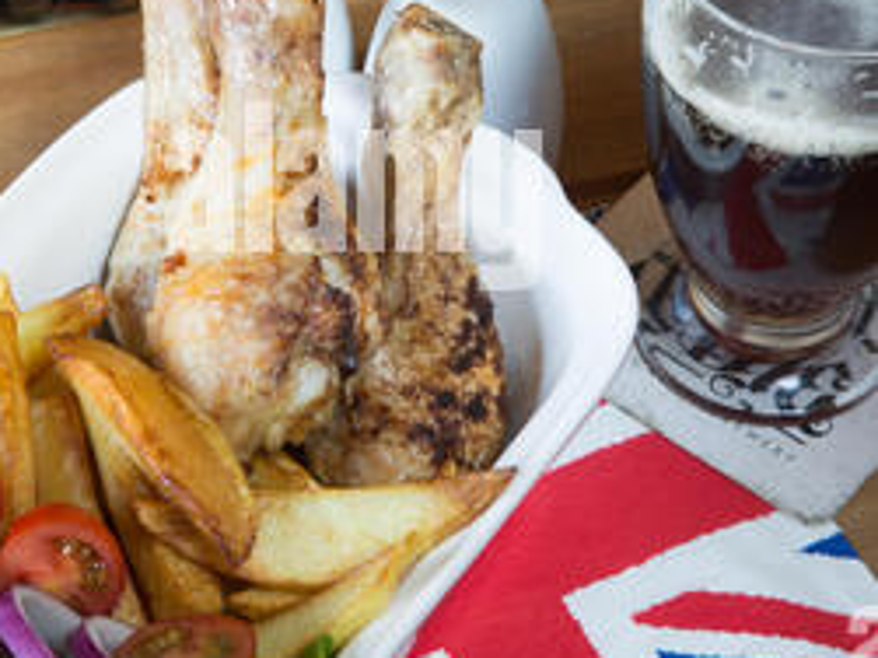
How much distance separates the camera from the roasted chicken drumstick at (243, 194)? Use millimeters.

Approx. 641 millimeters

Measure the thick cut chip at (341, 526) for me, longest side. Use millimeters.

Approx. 77 millimeters

